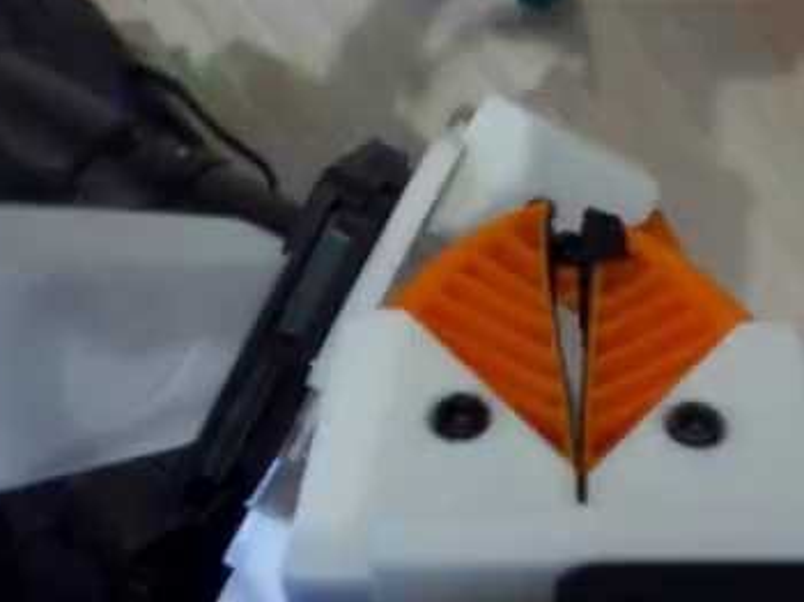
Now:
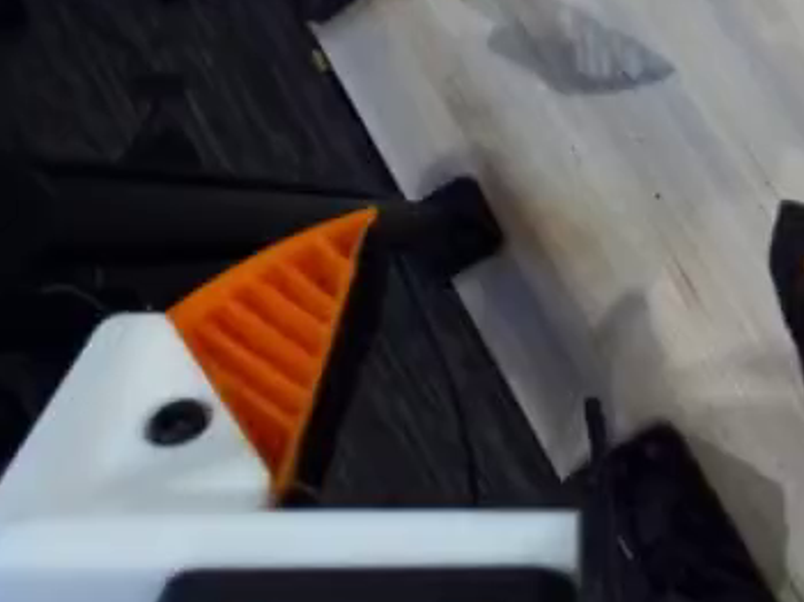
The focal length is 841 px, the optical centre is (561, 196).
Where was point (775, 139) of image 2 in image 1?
hidden
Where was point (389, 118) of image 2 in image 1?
hidden
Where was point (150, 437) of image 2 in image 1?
on the gripper
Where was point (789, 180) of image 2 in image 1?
hidden
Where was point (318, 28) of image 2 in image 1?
hidden
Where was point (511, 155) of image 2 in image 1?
hidden
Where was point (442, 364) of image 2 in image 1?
hidden
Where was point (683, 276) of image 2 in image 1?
hidden
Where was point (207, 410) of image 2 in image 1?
on the gripper
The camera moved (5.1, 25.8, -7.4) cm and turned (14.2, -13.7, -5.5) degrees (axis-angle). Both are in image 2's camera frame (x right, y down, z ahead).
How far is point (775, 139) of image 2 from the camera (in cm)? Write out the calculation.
Match in image 1: hidden, so can't triangulate
Estimated depth ≈ 42.6 cm
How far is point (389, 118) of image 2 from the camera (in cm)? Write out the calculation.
Match in image 1: hidden, so can't triangulate
Estimated depth ≈ 48.9 cm
